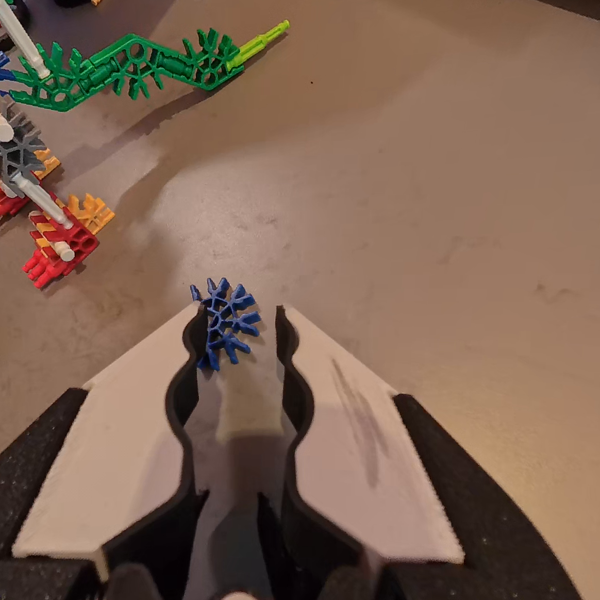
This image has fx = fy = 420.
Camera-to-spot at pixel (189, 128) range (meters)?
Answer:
Approximately 0.213m
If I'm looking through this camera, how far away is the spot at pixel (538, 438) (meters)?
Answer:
Approximately 0.137m
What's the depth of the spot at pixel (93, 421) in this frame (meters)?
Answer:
Approximately 0.078m
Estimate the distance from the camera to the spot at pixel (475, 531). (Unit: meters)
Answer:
Approximately 0.066m
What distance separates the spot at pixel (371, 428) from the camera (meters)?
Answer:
Approximately 0.086m
